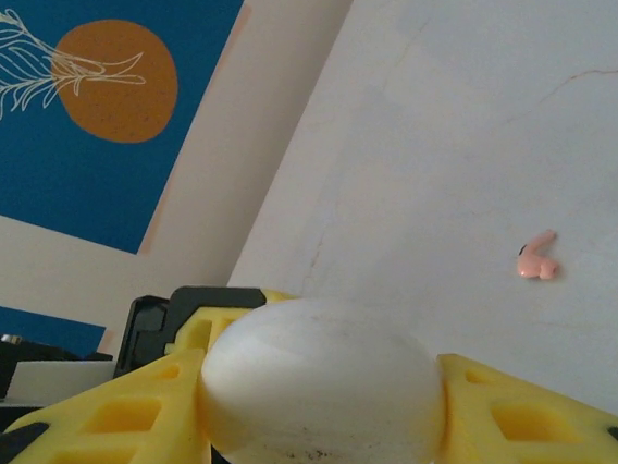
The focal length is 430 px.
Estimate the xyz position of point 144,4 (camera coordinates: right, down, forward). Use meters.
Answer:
(-0.221, -0.304, 0.569)

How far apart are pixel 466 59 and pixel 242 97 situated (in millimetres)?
377

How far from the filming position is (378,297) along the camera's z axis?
370mm

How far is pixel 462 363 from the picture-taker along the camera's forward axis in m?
0.086

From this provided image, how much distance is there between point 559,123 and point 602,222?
0.079m

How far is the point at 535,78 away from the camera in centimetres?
30.4

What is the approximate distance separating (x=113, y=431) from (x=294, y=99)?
2.194 feet

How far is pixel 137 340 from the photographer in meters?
0.158

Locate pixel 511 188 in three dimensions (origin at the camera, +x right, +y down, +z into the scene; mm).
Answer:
(141, -30, 293)

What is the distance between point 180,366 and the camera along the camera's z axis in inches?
3.32

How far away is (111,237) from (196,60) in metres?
0.286

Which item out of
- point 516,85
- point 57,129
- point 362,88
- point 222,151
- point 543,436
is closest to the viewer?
point 543,436

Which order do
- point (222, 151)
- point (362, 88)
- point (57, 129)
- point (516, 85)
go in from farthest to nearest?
1. point (222, 151)
2. point (57, 129)
3. point (362, 88)
4. point (516, 85)

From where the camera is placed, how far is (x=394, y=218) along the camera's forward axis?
386 mm

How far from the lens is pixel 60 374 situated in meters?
0.147

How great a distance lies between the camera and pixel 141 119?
60.6cm

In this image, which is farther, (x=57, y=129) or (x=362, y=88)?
(x=57, y=129)

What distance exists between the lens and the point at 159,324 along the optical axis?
15.8cm

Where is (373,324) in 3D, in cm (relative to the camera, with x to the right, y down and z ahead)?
(1.2, 1.7, 8.1)

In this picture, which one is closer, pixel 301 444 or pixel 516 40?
pixel 301 444

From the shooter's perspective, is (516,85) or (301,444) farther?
(516,85)

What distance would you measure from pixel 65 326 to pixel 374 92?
547 millimetres
